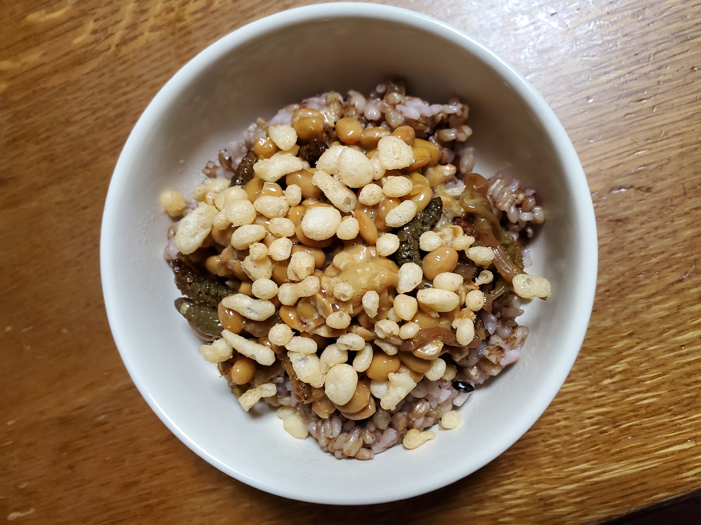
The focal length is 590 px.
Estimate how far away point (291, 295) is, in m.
0.16
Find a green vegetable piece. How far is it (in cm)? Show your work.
Pixel: (416, 232)
Opposite edges: (397, 264), (439, 196)
Apparent size = sqrt((439 - 397)**2 + (264 - 196)**2) = 80 px
Real size ~ 2.2 cm
Depth = focal length * real size / apparent size = 590 * 2.2 / 80 = 16.2 cm
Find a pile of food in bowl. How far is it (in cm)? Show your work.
Pixel: (356, 268)
Opposite edges: (219, 159), (494, 375)
Apparent size = sqrt((494 - 219)**2 + (375 - 159)**2) = 350 px
Real size ~ 10.2 cm
Depth = focal length * real size / apparent size = 590 * 10.2 / 350 = 17.2 cm
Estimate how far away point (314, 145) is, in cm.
18.0
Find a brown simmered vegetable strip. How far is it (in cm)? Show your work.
Pixel: (490, 225)
Opposite edges: (463, 190), (522, 268)
Apparent size = sqrt((522 - 463)**2 + (268 - 190)**2) = 98 px
Real size ~ 2.9 cm
Depth = focal length * real size / apparent size = 590 * 2.9 / 98 = 17.5 cm
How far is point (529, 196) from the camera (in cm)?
18.2
